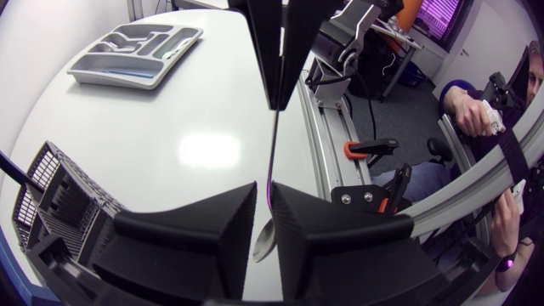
- Moving sideways, through which edge could the organizer at [129, 59] leave the frame only after the longer trip: left or right?
= right
- The organizer at [129, 59] would fall on which page of a book spread, left or right, if the image is printed as-is?
= left
